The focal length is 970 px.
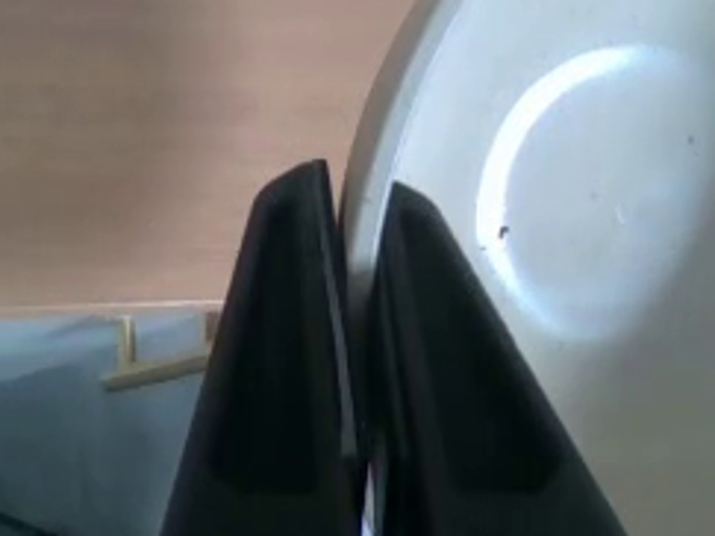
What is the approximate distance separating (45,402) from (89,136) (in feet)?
2.654

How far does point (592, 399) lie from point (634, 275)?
25 mm

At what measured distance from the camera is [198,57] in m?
0.281

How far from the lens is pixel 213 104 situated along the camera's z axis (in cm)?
28.4

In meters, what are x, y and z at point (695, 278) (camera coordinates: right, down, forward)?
(0.066, 0.002, 0.196)

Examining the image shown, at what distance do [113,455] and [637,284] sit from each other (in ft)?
3.032

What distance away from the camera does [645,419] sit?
0.193m

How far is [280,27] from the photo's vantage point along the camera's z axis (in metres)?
0.296

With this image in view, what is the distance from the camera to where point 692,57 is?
0.182m

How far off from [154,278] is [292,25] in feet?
0.304

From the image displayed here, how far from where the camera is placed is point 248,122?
290 millimetres

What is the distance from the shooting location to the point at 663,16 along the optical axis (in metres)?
0.175

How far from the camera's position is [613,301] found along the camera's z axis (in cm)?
19.2

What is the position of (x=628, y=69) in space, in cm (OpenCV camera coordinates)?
(4.9, -3.6, 17.8)

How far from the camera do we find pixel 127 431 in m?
1.049

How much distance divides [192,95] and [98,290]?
0.065m

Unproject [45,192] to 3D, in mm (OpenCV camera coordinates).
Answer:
(-84, -20, 252)
